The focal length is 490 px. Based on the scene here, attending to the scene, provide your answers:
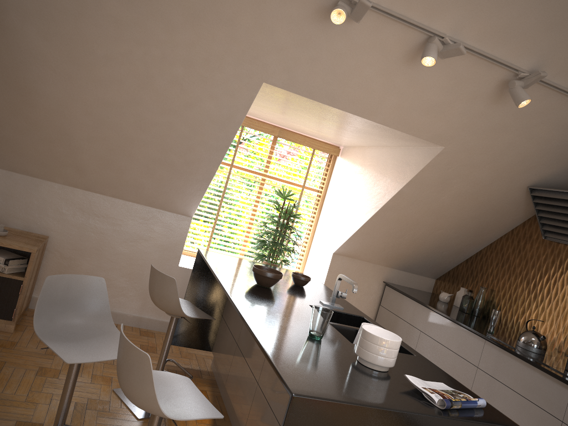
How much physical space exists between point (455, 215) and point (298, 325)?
242cm

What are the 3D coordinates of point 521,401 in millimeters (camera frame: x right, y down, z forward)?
(1561, 1377, 3236)

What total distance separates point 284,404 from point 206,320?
1653mm

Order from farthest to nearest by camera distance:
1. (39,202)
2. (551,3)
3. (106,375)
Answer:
1. (39,202)
2. (106,375)
3. (551,3)

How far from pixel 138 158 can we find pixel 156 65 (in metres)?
0.97

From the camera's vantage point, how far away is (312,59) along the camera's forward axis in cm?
305

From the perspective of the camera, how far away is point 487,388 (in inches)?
139

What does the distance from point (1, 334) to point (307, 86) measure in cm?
278

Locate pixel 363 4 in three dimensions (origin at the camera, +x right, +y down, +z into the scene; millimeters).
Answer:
(420, -989, 2593)

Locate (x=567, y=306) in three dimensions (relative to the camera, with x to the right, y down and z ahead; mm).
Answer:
(2181, 879, 3777)

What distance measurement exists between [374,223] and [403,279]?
1.06 m

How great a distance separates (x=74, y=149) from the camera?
3783 mm

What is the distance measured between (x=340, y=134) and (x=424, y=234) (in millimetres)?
1230

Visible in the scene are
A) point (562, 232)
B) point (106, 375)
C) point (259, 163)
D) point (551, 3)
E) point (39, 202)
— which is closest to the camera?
point (551, 3)

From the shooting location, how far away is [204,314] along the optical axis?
3.23 meters

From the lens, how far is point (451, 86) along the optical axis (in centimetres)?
319

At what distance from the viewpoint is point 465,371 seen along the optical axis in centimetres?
376

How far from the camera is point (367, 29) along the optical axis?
2866 mm

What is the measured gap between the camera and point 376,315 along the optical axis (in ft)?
16.7

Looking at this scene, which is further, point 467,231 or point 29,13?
point 467,231

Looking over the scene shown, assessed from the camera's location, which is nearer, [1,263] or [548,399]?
[548,399]

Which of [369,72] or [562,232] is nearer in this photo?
[369,72]

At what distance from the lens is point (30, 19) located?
2.87 metres
